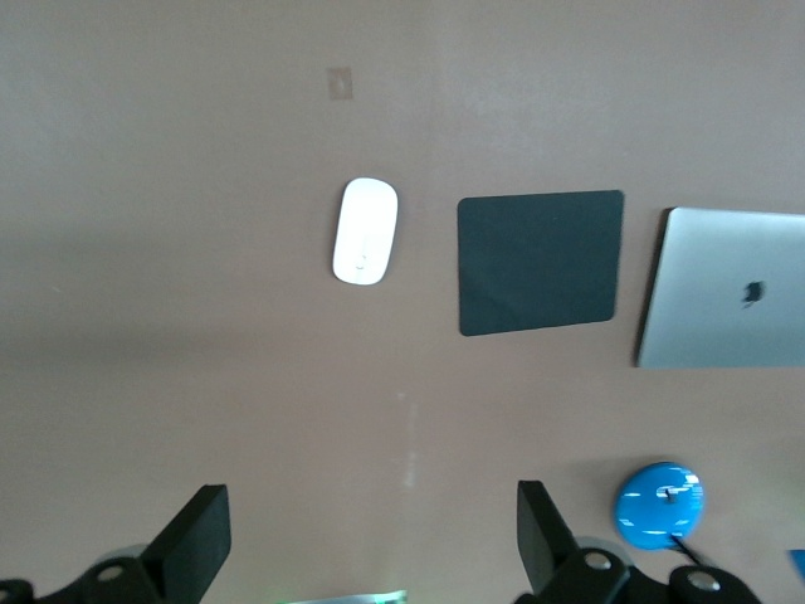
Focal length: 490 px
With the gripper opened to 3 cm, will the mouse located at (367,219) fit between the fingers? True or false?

False

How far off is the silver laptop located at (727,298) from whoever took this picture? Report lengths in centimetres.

Roughly 63.9 cm

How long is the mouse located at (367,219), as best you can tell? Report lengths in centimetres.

Roughly 11.2 cm

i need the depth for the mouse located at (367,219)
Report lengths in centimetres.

Roughly 50.9 cm

